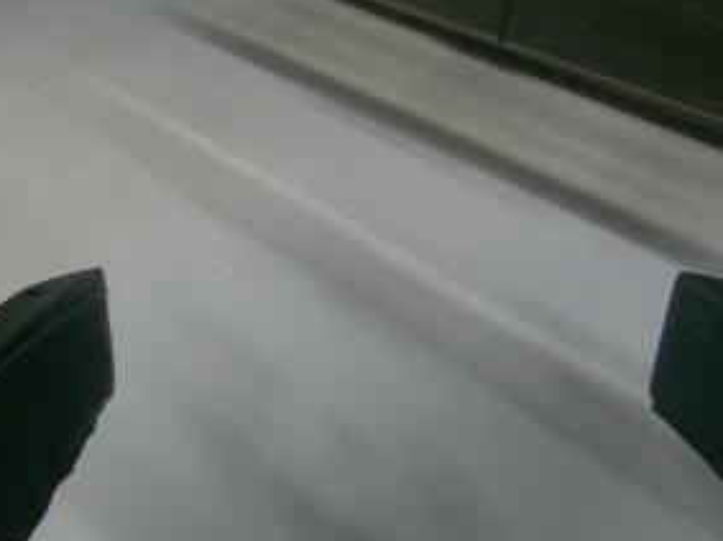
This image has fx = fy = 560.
The distance from the camera to the spot at pixel (x=458, y=350) is 15.3 cm.
The distance from the camera to the spot at pixel (x=272, y=210) is 18.2 cm.
The distance from the camera to the spot at pixel (x=169, y=111) is 21.2 cm.
The distance from the camera to the spot at pixel (x=358, y=111) is 20.9 cm.
